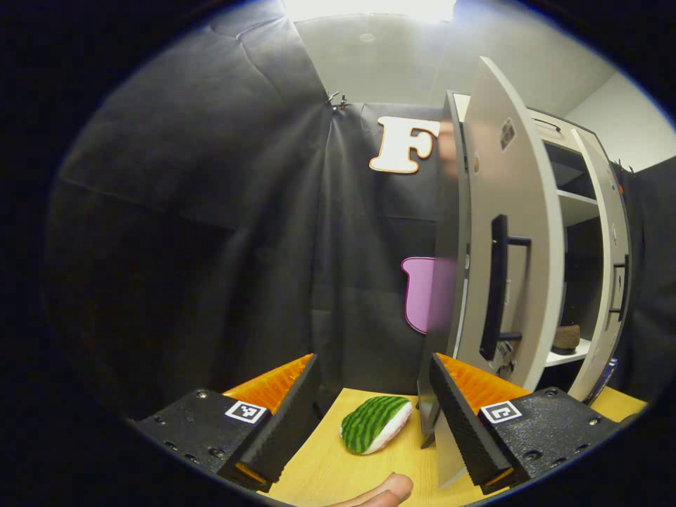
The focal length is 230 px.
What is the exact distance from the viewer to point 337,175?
2.655ft

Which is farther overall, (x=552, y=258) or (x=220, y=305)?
(x=220, y=305)

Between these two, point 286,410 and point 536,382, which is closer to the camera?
point 286,410

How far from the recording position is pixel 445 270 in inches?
18.23

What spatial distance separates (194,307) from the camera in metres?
0.34

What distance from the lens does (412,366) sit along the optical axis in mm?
698

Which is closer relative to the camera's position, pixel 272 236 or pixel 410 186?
pixel 272 236

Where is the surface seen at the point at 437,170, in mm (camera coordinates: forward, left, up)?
(687, -339, 337)

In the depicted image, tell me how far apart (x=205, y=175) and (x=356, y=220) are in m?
0.54

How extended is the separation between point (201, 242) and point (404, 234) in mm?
614

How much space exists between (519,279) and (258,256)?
507 mm

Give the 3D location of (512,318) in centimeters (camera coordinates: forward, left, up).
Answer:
(16.9, -17.5, -7.7)

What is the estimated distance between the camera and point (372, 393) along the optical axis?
69.8 cm

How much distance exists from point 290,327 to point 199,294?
0.33 m

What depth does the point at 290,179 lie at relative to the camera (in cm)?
61.9

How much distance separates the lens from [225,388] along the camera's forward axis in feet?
1.23

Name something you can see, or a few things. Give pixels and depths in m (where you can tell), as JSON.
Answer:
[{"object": "wooden table", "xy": [334, 464]}, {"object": "watermelon-patterned soft toy", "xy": [374, 423], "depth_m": 0.383}, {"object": "shoe", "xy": [565, 337]}]

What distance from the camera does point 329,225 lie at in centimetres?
77.0
